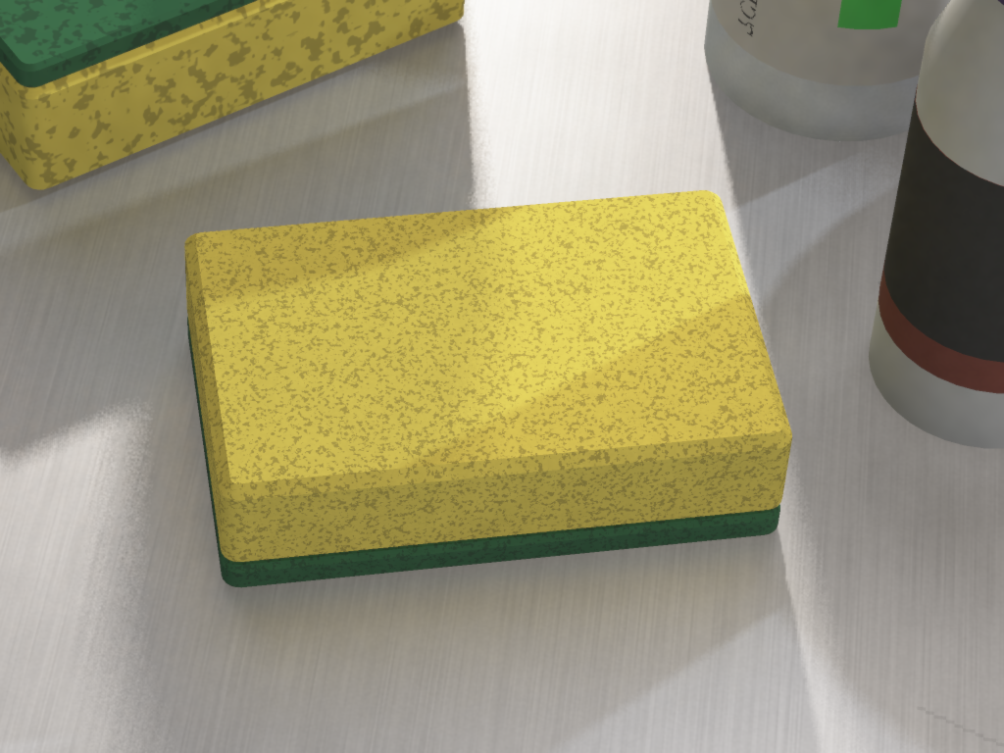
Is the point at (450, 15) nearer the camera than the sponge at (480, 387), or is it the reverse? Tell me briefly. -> Pretty sure it's the sponge at (480, 387).
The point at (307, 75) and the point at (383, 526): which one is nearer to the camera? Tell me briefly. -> The closer one is the point at (383, 526).
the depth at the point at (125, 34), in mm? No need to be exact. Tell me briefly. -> I'd say 616mm.
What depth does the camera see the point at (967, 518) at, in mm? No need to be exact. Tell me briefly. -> I'd say 586mm.
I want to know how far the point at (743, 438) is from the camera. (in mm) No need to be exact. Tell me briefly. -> It's about 562mm away.
